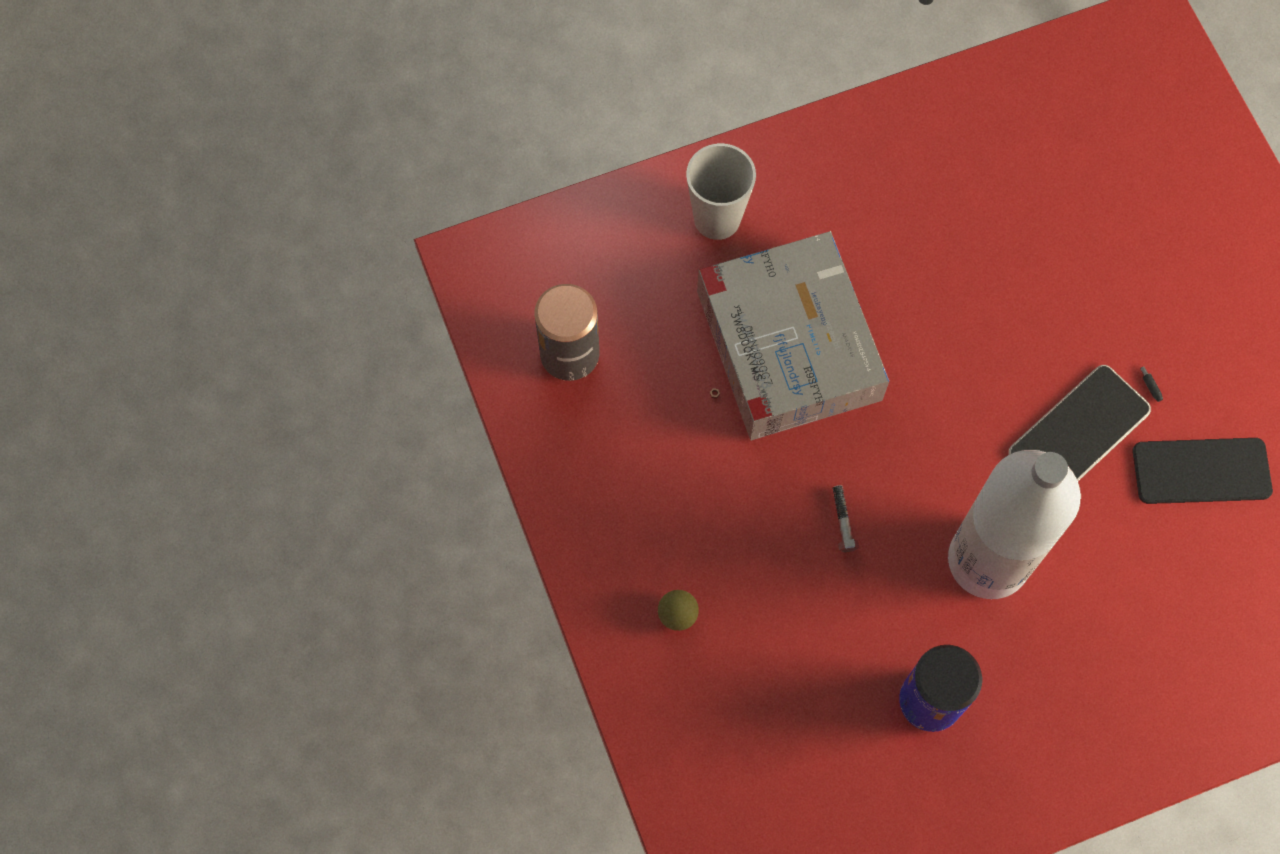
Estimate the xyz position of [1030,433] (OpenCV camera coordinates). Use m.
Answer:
(0.425, 0.007, 1.982)

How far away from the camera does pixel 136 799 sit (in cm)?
274.3

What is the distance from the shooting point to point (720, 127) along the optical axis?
312.7 cm

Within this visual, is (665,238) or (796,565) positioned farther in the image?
(665,238)

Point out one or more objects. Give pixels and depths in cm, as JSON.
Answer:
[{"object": "phone", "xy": [1087, 421], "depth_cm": 198.7}]

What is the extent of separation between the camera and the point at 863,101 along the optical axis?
2129 mm

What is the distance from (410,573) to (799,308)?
3.597 ft

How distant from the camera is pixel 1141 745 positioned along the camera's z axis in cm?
187.7

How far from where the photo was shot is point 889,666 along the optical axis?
6.248 feet

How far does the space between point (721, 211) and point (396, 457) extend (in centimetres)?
109.8

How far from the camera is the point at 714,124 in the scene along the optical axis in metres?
3.129

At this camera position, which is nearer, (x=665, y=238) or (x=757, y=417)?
(x=757, y=417)

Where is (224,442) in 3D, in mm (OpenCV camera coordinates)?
(-670, 25, 2934)

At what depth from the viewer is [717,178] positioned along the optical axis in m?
2.045

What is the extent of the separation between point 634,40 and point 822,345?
1.374 metres

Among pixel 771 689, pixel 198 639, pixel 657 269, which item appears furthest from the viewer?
pixel 198 639

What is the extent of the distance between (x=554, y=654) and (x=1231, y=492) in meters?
1.187

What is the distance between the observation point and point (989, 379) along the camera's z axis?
201.2 centimetres
